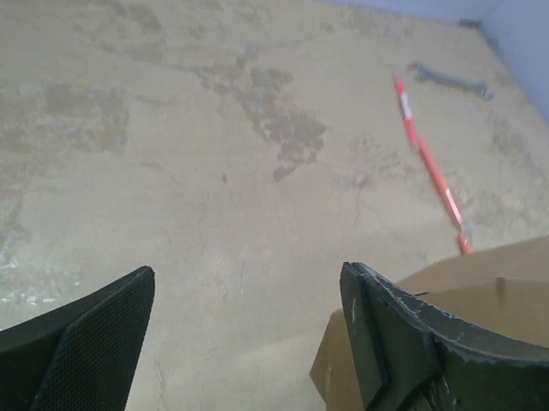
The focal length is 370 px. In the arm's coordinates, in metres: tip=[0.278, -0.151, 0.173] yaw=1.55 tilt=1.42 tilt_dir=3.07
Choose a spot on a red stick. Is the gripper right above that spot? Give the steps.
Red stick: at (431, 168)
Going straight down, the gripper lands at: (193, 351)
Offset right in the image ~ 0.277 m
Offset up in the image ~ 0.240 m
Image right, in the arm's axes = (cos(yaw), sin(yaw)) = (cos(1.55), sin(1.55)) = (0.021, 1.000)
Image up, in the arm's axes = (-sin(yaw), cos(yaw)) = (-1.000, 0.021)
Move = offset right * image right + offset up * image up = 0.277 * (0.021, 1.000) + 0.240 * (-1.000, 0.021) = (-0.234, 0.282) m
New position = tip + move = (0.278, -0.151) + (-0.234, 0.282) = (0.044, 0.131) m
Distance to move = sqrt((-0.234)**2 + 0.282**2) = 0.366 m
Lined up (within 0.02 m)? 0.366 >= 0.02, so no
